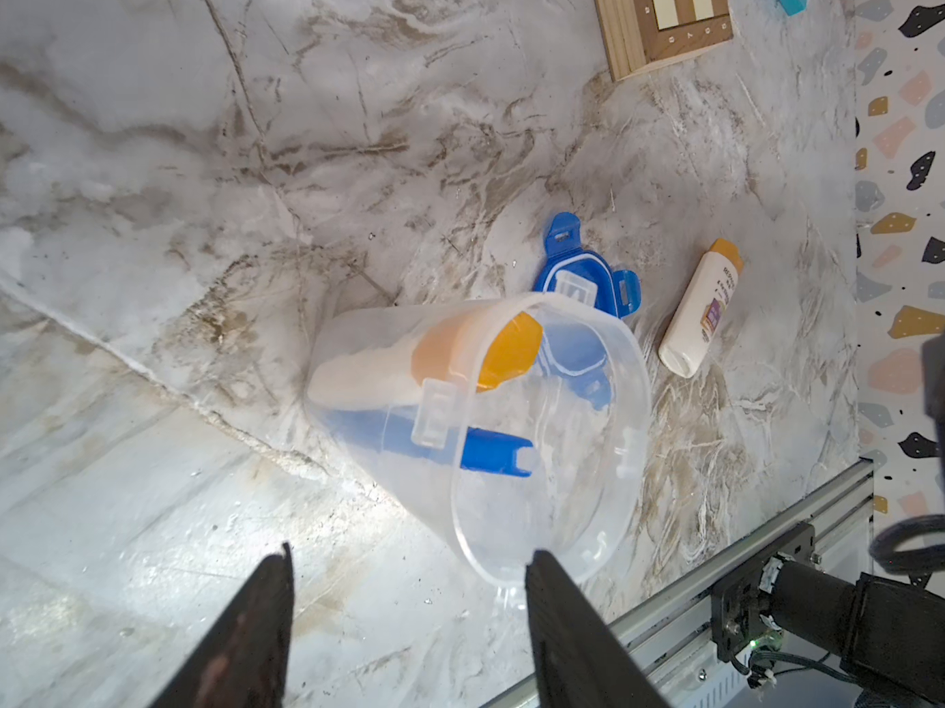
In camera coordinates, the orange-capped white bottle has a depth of 38.5 cm.
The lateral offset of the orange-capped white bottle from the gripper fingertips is 25.0 cm to the right.
